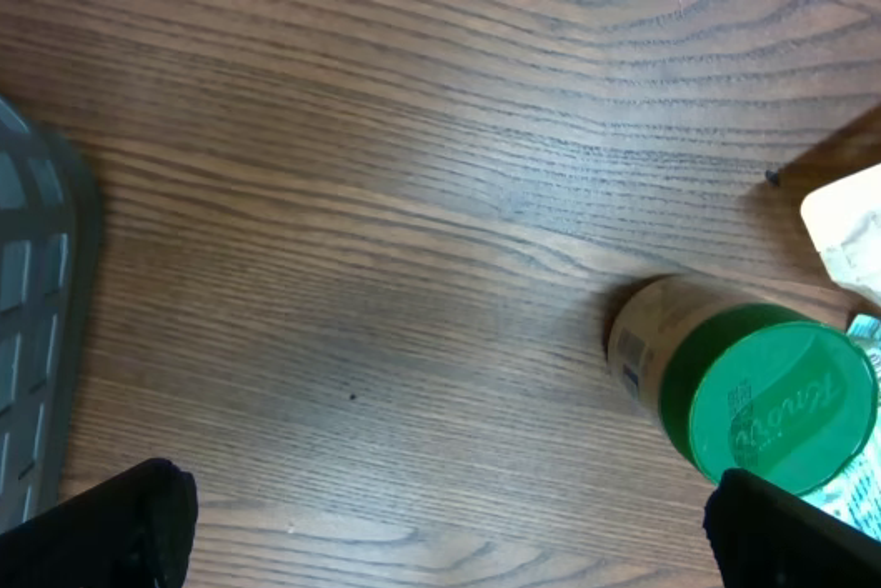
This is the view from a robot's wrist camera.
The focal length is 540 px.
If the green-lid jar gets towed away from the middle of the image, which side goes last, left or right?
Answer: left
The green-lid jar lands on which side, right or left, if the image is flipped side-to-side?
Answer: left
